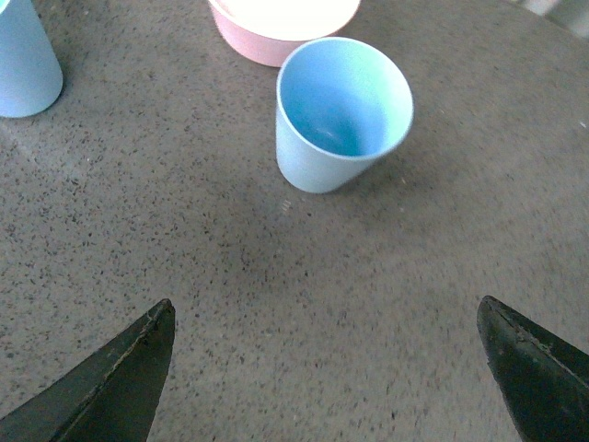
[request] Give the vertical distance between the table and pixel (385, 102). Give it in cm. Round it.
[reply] 7 centimeters
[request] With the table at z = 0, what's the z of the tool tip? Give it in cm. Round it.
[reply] 15 centimeters
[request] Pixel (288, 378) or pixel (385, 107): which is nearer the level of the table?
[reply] pixel (288, 378)
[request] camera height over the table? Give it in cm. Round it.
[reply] 24 centimeters
